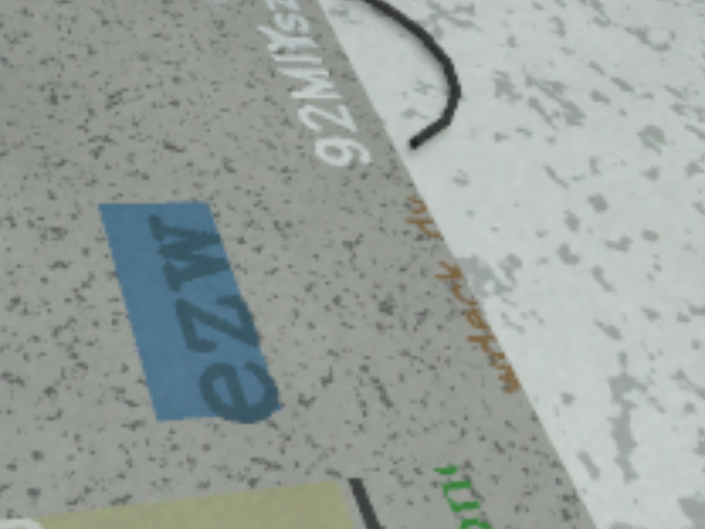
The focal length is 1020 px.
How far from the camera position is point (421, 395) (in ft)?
0.765

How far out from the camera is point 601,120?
343 millimetres

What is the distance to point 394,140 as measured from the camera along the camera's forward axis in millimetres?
300

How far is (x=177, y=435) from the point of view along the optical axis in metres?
0.203

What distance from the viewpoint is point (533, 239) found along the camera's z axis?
290mm

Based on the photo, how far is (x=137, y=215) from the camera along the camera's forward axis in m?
0.242

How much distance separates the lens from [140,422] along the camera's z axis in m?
0.202

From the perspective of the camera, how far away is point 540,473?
22.9 centimetres

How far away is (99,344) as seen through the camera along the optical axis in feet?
0.695
